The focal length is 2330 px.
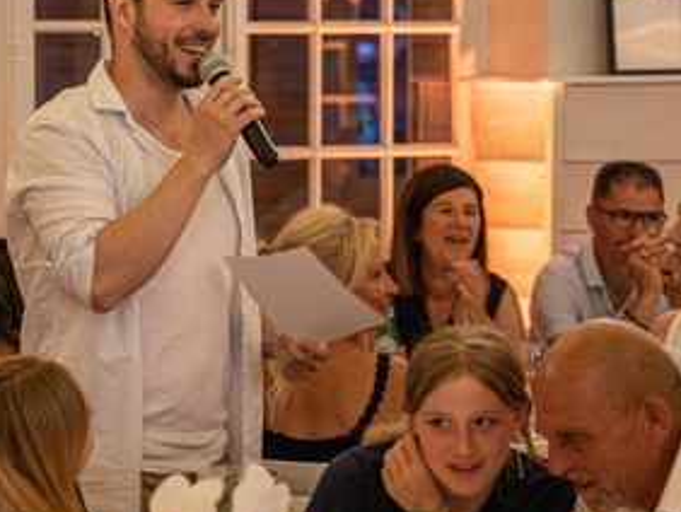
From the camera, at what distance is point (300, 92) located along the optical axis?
753 centimetres

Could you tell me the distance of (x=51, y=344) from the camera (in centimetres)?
387

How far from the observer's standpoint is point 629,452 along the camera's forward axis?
325 centimetres

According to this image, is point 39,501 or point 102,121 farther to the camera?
point 102,121

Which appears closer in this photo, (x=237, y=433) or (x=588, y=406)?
(x=588, y=406)

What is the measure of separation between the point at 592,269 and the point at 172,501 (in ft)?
14.0

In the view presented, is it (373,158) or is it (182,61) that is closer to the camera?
(182,61)

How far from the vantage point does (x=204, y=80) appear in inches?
154

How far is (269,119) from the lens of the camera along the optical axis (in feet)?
24.6

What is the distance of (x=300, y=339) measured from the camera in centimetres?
404

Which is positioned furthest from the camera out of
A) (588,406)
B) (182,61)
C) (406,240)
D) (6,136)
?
(6,136)

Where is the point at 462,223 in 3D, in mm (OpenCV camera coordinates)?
(311, -84, 6000)

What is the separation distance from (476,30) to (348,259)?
268 cm

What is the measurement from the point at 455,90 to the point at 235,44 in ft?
2.56

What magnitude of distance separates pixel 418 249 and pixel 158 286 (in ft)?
7.41

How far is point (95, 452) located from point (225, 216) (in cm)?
46

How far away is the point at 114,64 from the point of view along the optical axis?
13.0ft

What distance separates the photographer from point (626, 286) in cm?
657

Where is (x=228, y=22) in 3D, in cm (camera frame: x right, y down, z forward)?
(-36, -74, 741)

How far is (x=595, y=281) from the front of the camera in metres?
6.58

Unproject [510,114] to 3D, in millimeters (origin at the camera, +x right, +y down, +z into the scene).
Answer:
(540, -450, 7463)

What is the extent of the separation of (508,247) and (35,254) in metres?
3.67

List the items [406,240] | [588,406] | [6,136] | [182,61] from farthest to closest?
[6,136] → [406,240] → [182,61] → [588,406]
